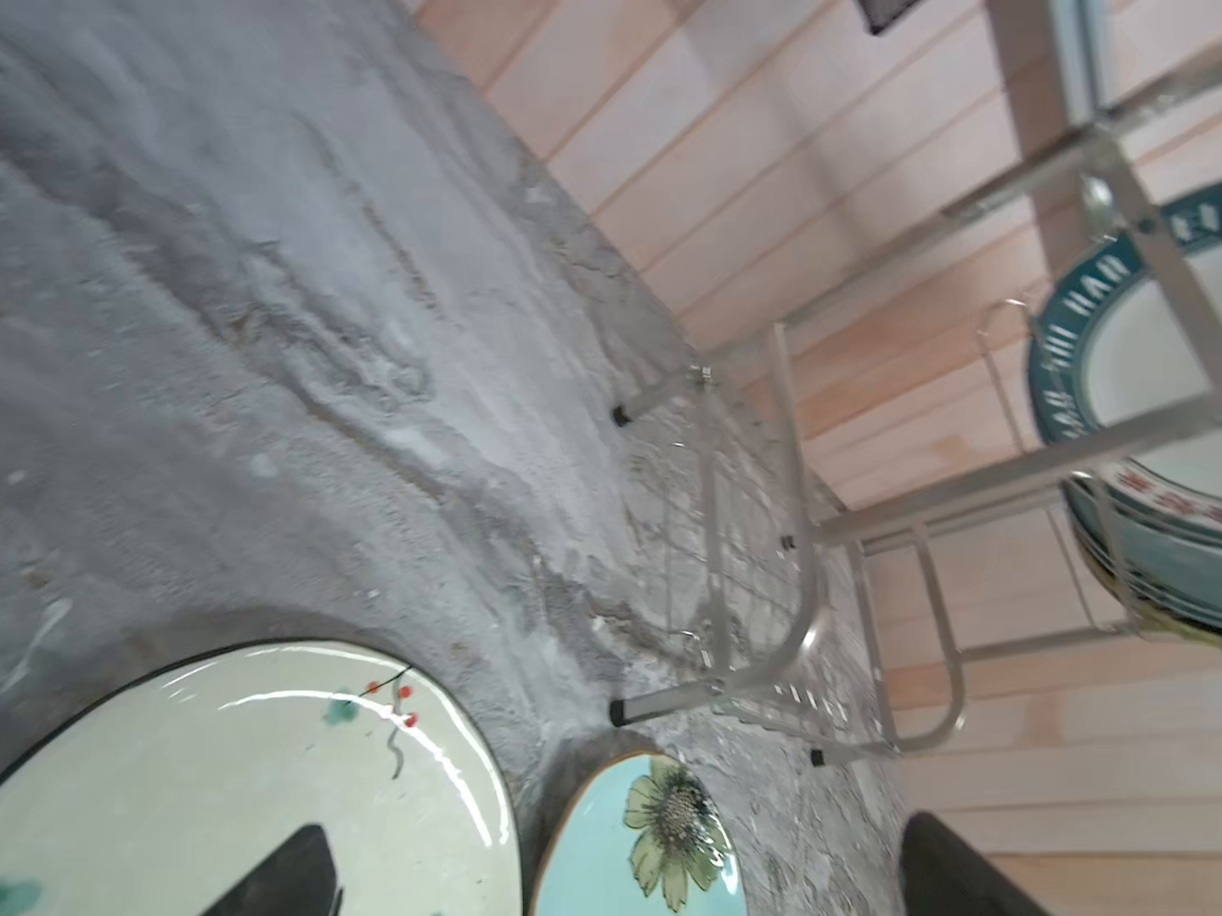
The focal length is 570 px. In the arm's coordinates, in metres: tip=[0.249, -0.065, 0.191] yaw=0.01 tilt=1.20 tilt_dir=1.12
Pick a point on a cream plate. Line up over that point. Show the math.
Cream plate: at (272, 804)
Going straight down, the gripper lands at: (238, 860)
Gap right in the image ≈ 0.005 m
Gap up in the image ≈ 0.016 m
Image right, in the arm's axes = (cos(yaw), sin(yaw)) = (cos(0.01), sin(0.01)) = (1.000, 0.010)
Image up, in the arm's axes = (-sin(yaw), cos(yaw)) = (-0.010, 1.000)
Move = gap right * image right + gap up * image up = 0.005 * (1.000, 0.010) + 0.016 * (-0.010, 1.000) = (0.005, 0.016) m
New position = tip + move = (0.249, -0.065) + (0.005, 0.016) = (0.254, -0.049) m
Length of the move = sqrt(0.005^2 + 0.016^2) = 0.017 m
Lined up already (within 0.02 m)? 0.017 < 0.02, so yes
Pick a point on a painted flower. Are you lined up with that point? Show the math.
Painted flower: at (679, 846)
Going straight down, the gripper lands at: (238, 860)
Gap right in the image ≈ 0.251 m
Gap up in the image ≈ 0.008 m
Image right, in the arm's axes = (cos(yaw), sin(yaw)) = (cos(0.01), sin(0.01)) = (1.000, 0.010)
Image up, in the arm's axes = (-sin(yaw), cos(yaw)) = (-0.010, 1.000)
Move = gap right * image right + gap up * image up = 0.251 * (1.000, 0.010) + 0.008 * (-0.010, 1.000) = (0.251, 0.011) m
New position = tip + move = (0.249, -0.065) + (0.251, 0.011) = (0.500, -0.054) m
Length of the move = sqrt(0.251^2 + 0.011^2) = 0.251 m
Lined up (within 0.02 m)? 0.251 >= 0.02, so no
